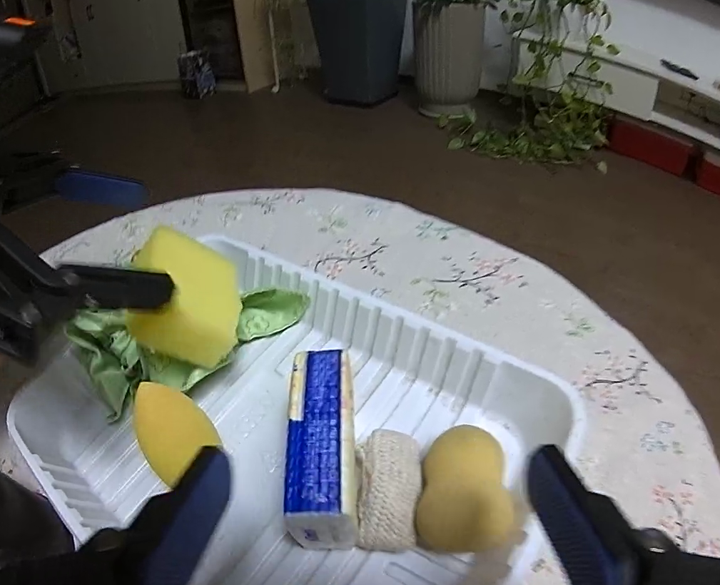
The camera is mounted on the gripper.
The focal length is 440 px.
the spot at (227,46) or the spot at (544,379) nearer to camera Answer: The spot at (544,379)
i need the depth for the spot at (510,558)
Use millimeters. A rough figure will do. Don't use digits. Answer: One hundred thirty-nine millimetres
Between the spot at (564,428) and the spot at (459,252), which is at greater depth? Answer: The spot at (459,252)
